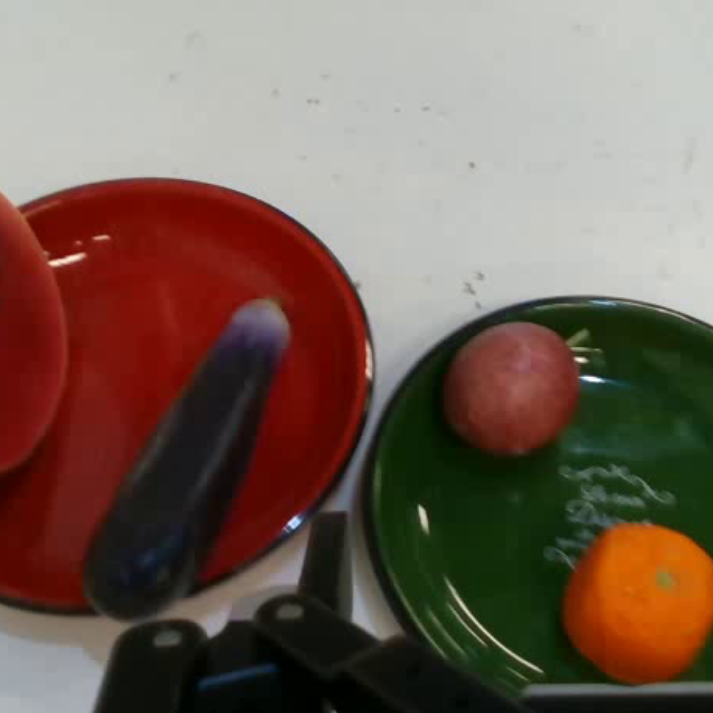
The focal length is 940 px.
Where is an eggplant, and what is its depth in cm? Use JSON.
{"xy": [151, 544], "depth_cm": 36.9}
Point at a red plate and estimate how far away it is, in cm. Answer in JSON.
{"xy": [158, 257], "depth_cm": 52.7}
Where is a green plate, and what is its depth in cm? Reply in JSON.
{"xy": [690, 436], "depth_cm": 46.7}
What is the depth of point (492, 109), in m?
0.589
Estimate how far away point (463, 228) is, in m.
0.541
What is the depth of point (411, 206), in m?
0.551
